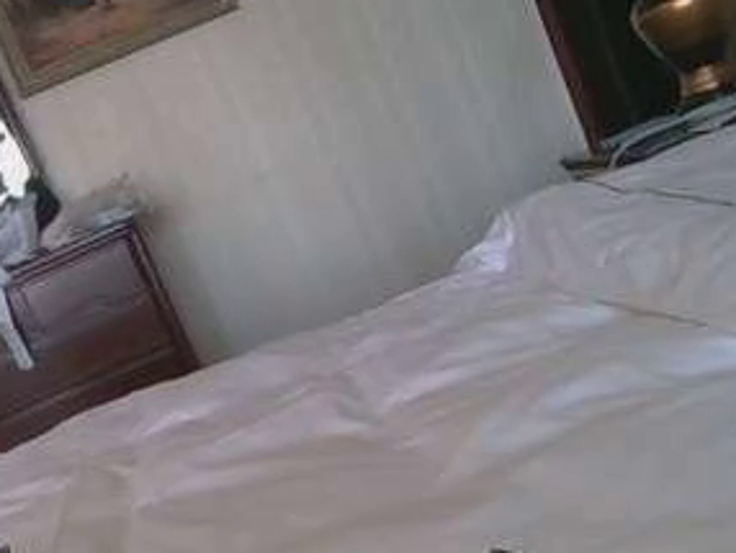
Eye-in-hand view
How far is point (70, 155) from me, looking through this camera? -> 3451 millimeters
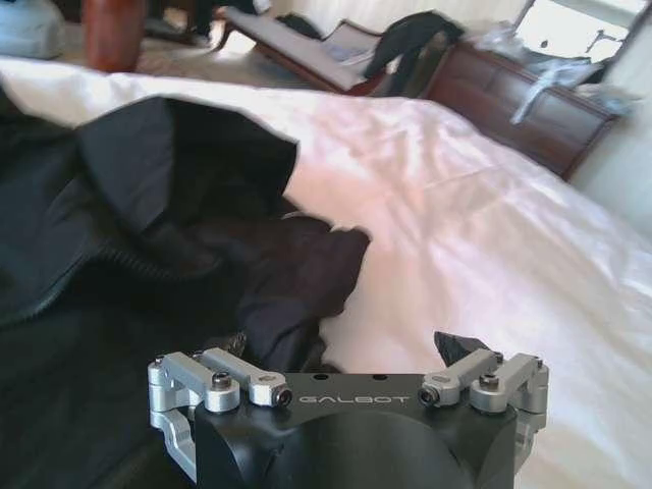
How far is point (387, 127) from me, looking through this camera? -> 969 millimeters
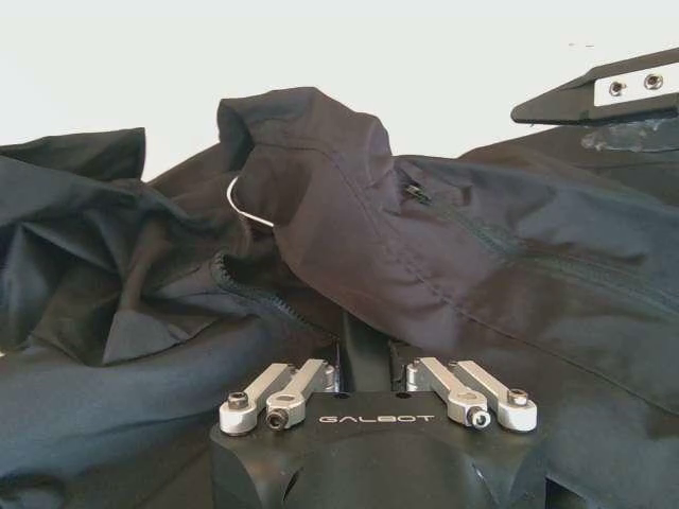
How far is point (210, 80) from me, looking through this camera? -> 534 millimeters
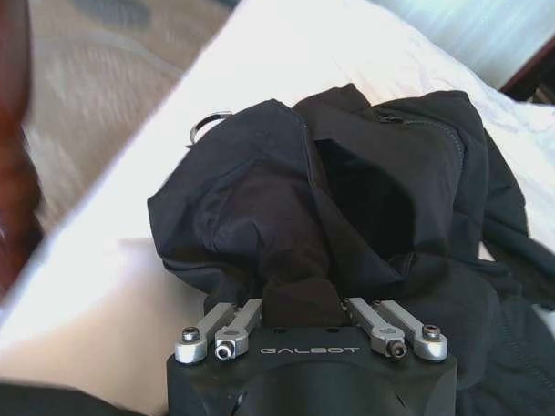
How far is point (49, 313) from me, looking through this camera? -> 225 millimeters
